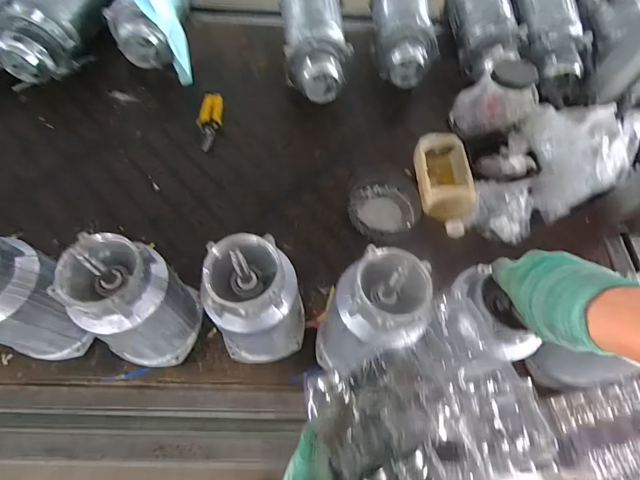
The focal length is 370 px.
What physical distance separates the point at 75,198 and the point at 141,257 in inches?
14.55

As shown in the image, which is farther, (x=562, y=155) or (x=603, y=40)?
(x=603, y=40)

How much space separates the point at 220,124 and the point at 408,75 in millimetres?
442

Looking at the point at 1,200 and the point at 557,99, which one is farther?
the point at 557,99

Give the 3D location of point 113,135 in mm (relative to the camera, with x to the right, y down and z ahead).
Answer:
(-429, -216, 761)

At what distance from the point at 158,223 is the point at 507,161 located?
0.682m

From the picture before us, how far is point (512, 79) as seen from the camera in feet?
2.381

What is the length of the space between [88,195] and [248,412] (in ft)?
1.636

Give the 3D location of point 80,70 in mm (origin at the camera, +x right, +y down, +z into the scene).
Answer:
(-541, -384, 828)

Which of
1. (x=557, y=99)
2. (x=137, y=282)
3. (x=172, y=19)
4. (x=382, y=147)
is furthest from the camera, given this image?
(x=557, y=99)

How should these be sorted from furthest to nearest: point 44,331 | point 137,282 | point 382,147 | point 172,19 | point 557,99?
1. point 557,99
2. point 382,147
3. point 172,19
4. point 44,331
5. point 137,282

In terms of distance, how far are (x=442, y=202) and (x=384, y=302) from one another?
312 mm

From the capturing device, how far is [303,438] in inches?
11.08

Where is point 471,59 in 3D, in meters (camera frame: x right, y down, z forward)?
(0.352, -0.420, 0.851)

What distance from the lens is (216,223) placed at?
698 mm

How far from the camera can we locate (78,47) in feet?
2.661

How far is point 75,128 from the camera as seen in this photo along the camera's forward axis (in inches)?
30.84

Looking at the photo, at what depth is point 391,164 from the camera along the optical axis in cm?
79.3

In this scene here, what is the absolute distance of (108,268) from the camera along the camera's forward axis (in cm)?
43.2

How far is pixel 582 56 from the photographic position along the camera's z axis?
32.47 inches

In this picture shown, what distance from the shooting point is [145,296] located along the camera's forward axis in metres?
0.436

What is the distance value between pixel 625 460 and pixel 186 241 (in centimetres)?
75.9

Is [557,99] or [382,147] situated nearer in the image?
[382,147]
